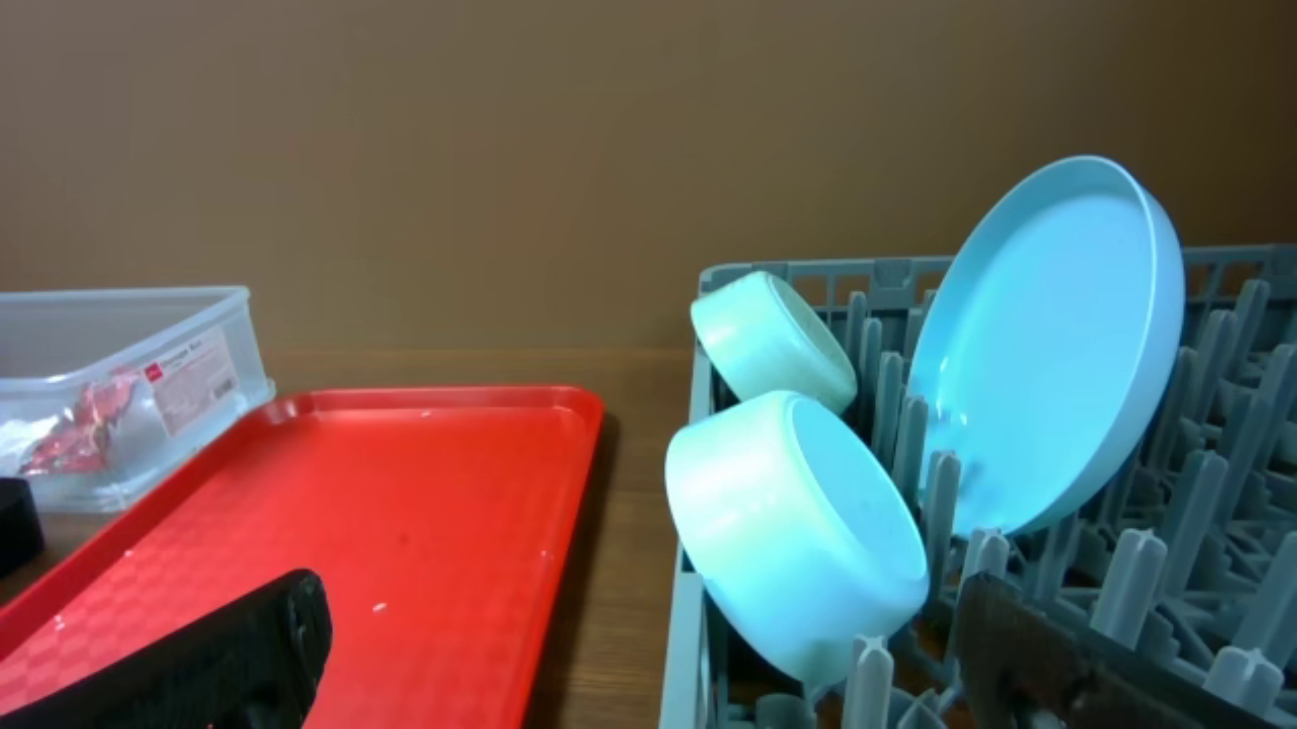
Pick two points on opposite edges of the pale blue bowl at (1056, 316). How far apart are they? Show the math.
True size ≈ 17.3 cm
Edges: (968, 534), (1124, 169)
Apparent size = √((1124 - 968)² + (534 - 169)²) = 397 px
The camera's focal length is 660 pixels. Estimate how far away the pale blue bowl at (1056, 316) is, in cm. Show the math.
Depth = focal length · true size / apparent size = 660 · 17.3 / 397 = 28.8 cm
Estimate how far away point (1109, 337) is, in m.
0.275
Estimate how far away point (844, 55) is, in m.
0.513
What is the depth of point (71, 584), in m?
0.378
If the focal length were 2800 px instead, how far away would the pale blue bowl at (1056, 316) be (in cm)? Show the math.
Depth = focal length · true size / apparent size = 2800 · 17.3 / 397 = 122.0 cm
